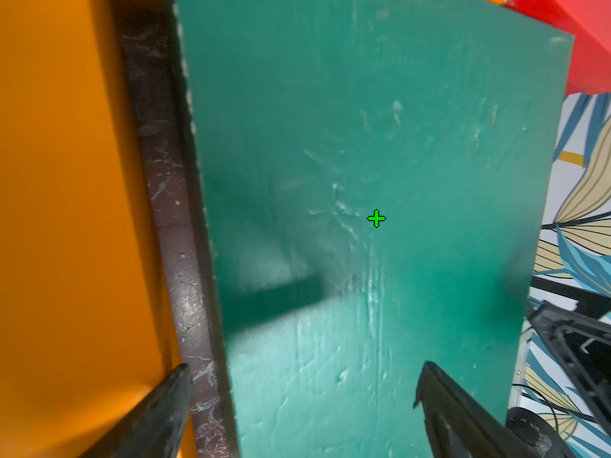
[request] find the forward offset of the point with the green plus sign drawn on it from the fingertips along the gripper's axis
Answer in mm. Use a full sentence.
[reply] The along-axis distance from the fingertips to the point with the green plus sign drawn on it works out to 46 mm.
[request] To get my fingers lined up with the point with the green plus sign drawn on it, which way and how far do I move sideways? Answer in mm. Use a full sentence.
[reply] For the fingers to line up with the point with the green plus sign drawn on it, the hand should shift 33 mm to the right.
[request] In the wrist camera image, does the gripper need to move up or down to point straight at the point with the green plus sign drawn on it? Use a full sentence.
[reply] To aim directly at the point with the green plus sign drawn on it, the end effector must shift, in its own camera frame, up.
